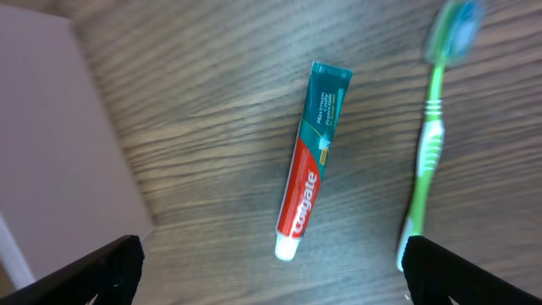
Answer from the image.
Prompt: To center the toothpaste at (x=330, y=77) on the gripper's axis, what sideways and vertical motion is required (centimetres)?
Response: right by 3.9 / up by 4.1

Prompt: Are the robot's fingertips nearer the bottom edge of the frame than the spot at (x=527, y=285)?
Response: no

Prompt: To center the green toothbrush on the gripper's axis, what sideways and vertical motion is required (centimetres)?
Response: right by 10.2 / up by 7.1

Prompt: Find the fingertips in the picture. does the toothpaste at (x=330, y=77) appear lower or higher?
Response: higher

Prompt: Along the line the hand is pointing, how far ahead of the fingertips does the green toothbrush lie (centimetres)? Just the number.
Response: 9.2

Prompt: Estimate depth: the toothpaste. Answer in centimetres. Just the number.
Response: 17.6

